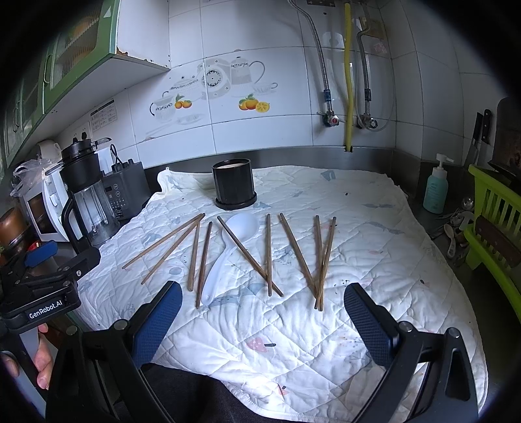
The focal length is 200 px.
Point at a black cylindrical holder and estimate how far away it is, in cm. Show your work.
Location: (232, 175)
Edge pixels: (215, 187), (253, 181)
Size in the image = sqrt((253 - 215)**2 + (187 - 181)**2) = 38 px
Physical size ~ 9.7 cm
Depth = focal length * physical size / size in the image = 200 * 9.7 / 38 = 51.1 cm
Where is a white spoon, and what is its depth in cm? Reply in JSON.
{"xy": [243, 225], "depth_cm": 40.9}
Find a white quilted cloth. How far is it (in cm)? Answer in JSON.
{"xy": [292, 361], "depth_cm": 20.9}
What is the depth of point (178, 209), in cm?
55.0
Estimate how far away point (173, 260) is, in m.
0.34
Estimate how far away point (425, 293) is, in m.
0.20
